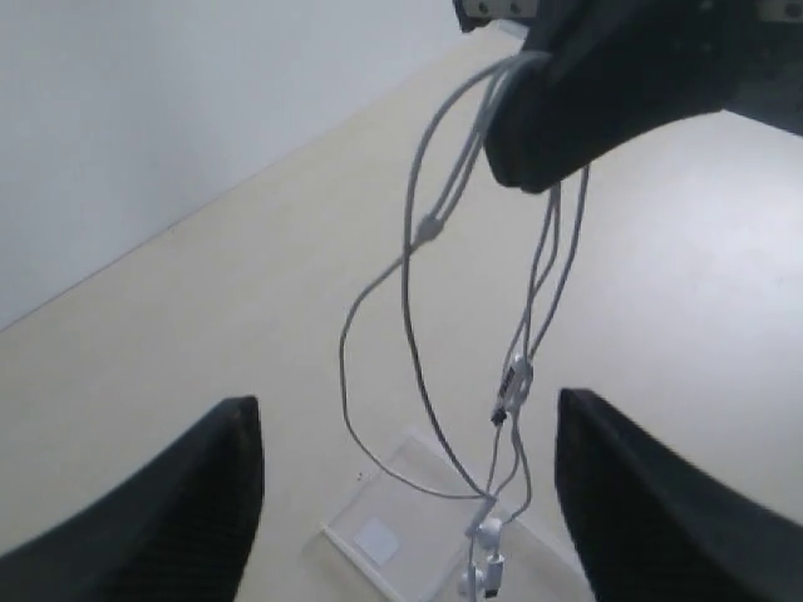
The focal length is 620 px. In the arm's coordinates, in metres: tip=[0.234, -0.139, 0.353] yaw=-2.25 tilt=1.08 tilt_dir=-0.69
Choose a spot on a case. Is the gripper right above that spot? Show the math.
Case: at (389, 532)
Where the gripper would land: below the image
Error right in the image ≈ -0.002 m
Error up in the image ≈ 0.113 m
Image right, in the arm's axes = (cos(yaw), sin(yaw)) = (cos(-2.25), sin(-2.25)) = (-0.628, -0.778)
Image up, in the arm's axes = (-sin(yaw), cos(yaw)) = (0.778, -0.628)
Move = error right × image right + error up × image up = -0.002 × (-0.628, -0.778) + 0.113 × (0.778, -0.628) = (0.089, -0.069) m
Goal = tip + move = (0.234, -0.139) + (0.089, -0.069) = (0.323, -0.208) m
Distance to move = √(0.089² + (-0.069)²) = 0.113 m
Lined up (within 0.02 m)? 0.113 ≥ 0.02, so no
